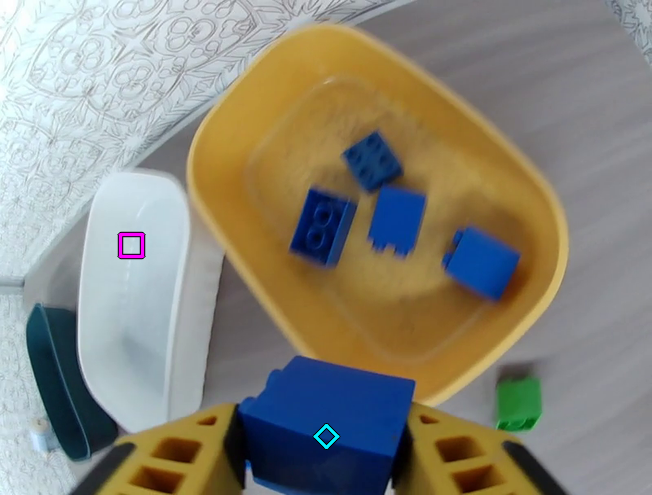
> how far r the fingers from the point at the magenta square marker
roughly 13.2 in
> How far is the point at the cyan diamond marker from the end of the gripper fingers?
roughly 0.9 in
